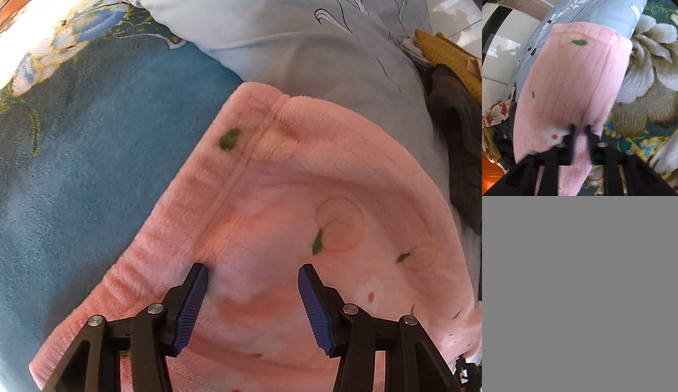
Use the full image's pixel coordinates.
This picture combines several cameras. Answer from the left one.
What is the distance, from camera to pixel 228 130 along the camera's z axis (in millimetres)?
107

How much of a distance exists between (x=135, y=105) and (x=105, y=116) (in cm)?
2.1

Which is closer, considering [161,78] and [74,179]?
[74,179]

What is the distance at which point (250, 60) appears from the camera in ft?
0.357

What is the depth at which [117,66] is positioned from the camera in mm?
120

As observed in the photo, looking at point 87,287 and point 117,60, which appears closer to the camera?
point 87,287

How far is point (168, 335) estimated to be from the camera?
6.0cm

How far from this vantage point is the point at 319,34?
10.6cm

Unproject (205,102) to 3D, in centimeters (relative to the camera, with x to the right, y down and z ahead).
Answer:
(-2.4, -6.2, 13.1)

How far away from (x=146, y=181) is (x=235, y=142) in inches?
2.13

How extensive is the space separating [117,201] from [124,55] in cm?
11.6

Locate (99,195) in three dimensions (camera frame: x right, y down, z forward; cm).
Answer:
(-8.1, -0.1, 10.4)

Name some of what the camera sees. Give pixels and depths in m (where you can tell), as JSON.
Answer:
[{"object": "blanket", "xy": [74, 175], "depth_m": 0.100}, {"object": "pink garment", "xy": [282, 210]}, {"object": "grey quilt", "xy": [282, 30], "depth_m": 0.100}]

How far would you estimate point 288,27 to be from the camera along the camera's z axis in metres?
0.100

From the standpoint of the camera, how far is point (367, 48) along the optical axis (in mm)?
127

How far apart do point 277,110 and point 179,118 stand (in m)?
0.060

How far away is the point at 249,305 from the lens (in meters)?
0.108
